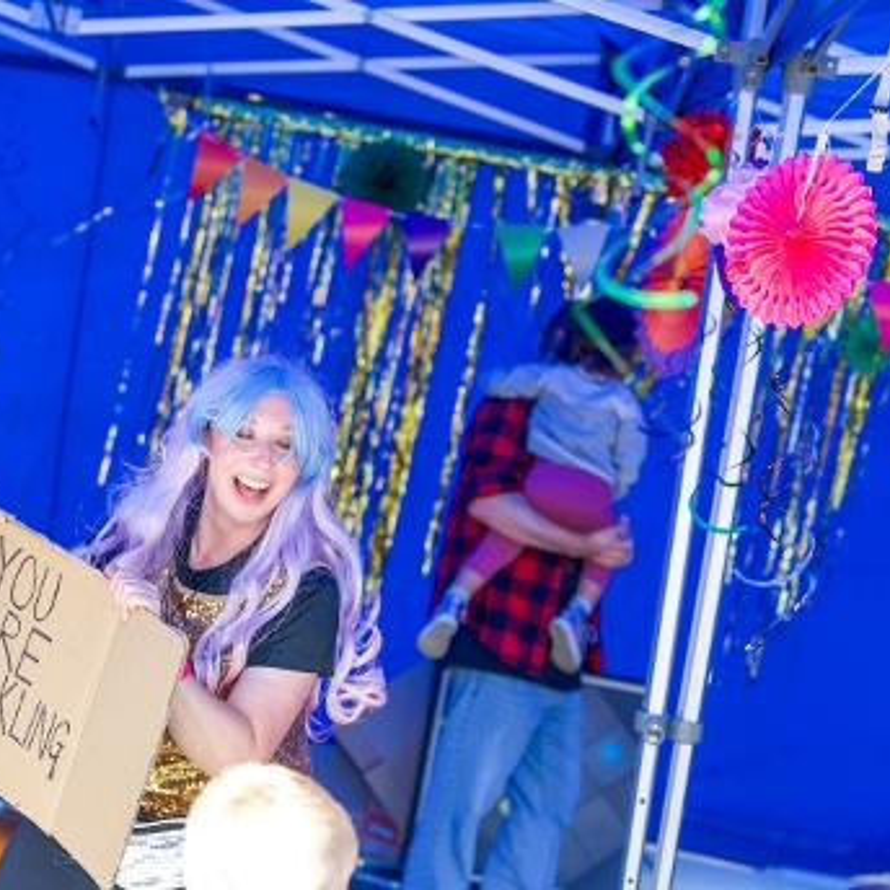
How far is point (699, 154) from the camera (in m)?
4.97
